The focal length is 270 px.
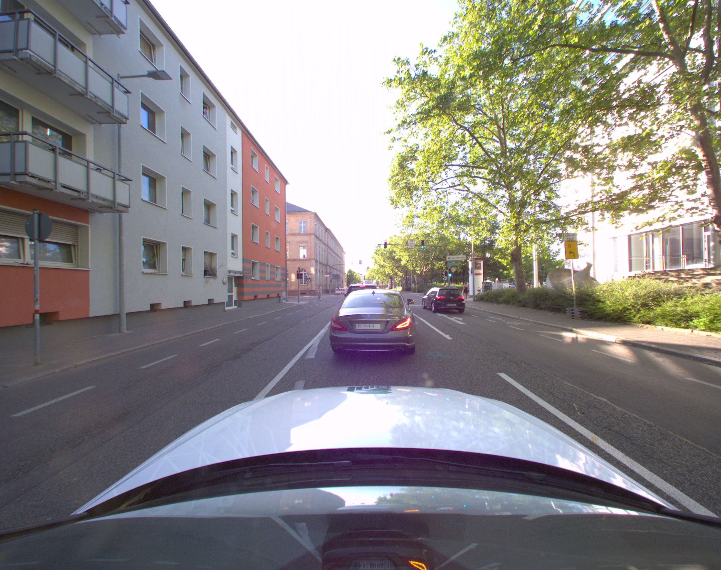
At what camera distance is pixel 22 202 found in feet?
21.9

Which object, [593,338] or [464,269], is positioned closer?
[593,338]

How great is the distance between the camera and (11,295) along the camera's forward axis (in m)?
6.44

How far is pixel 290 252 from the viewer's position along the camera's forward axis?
147 ft

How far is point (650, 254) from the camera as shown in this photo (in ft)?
73.9

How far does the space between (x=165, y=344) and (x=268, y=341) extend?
2.98 m

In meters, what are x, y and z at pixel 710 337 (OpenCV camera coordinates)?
(8.51, 1.33, 6.66)

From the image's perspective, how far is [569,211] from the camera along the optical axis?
15.7 meters

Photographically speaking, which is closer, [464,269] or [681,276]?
[681,276]

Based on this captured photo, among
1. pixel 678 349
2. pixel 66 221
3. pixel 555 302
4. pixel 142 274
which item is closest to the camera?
pixel 678 349

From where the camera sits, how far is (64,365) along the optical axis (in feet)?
18.7

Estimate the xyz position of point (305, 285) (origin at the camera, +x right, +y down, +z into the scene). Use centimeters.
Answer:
(-987, 28, 4464)

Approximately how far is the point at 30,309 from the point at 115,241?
122 inches

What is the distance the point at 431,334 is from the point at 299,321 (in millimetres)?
6580

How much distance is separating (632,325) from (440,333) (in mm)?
6372

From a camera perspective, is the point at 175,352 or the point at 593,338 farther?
the point at 593,338

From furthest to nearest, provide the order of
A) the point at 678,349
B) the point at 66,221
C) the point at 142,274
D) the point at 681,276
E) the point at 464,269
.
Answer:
the point at 464,269
the point at 681,276
the point at 142,274
the point at 66,221
the point at 678,349

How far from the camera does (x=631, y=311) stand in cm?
898

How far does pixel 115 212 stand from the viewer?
327 inches

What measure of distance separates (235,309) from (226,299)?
1489 mm

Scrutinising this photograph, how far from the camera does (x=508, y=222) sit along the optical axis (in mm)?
18267

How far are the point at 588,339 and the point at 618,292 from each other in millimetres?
4102

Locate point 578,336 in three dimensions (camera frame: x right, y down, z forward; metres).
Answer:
(6.31, 1.54, 7.97)
